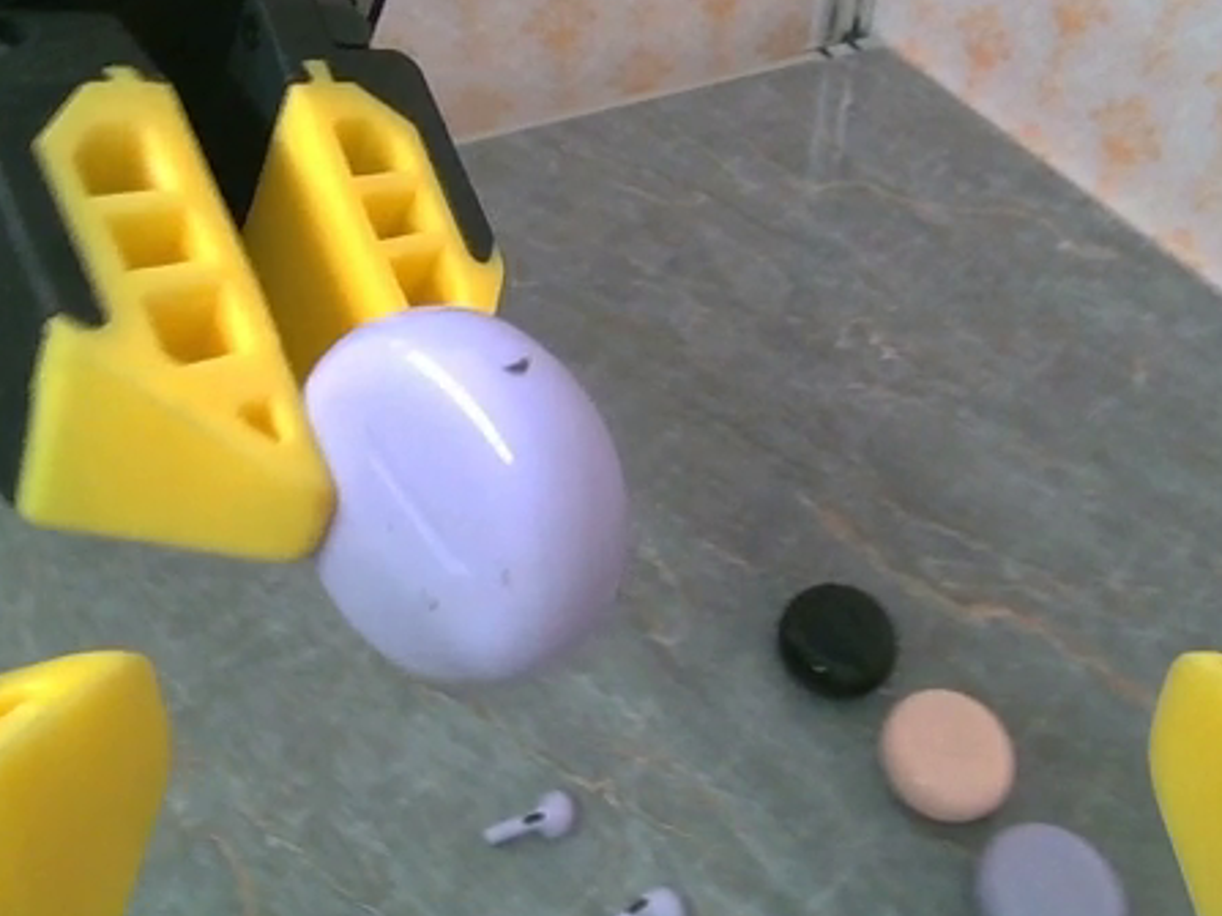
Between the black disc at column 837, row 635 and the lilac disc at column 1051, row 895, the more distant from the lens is the black disc.
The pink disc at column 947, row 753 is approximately 5 cm in width.
